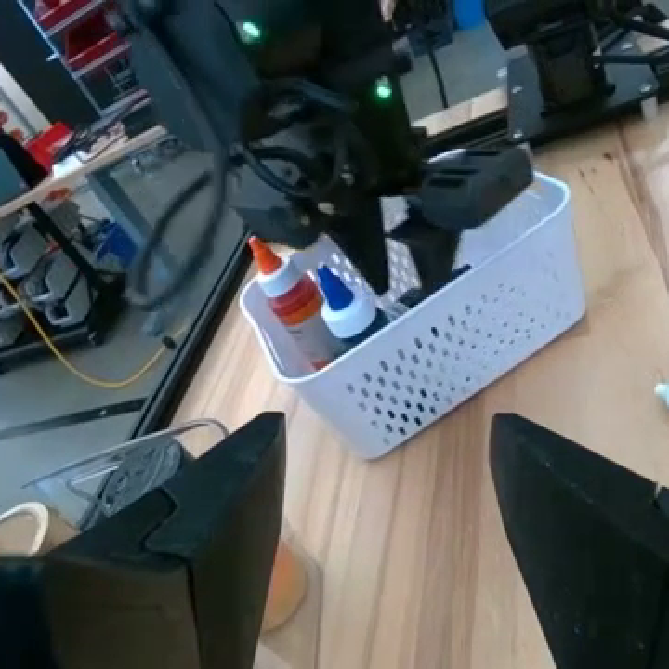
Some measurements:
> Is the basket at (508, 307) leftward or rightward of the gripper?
Right.
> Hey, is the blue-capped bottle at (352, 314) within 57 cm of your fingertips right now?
Yes
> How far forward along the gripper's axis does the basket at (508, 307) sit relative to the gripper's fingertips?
Something like 0.226 m.
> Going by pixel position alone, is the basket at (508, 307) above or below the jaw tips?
The basket at (508, 307) appears above the jaw tips in the photo.
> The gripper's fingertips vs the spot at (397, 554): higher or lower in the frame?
The gripper's fingertips are higher in the frame.
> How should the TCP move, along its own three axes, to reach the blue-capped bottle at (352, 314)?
The gripper should go 0.002 m to the left, 0.066 m down and 0.287 m forward.
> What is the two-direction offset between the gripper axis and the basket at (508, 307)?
Aligning the claw with the basket at (508, 307) in the end effector's frame takes 0.084 m to the right and 0.042 m down.
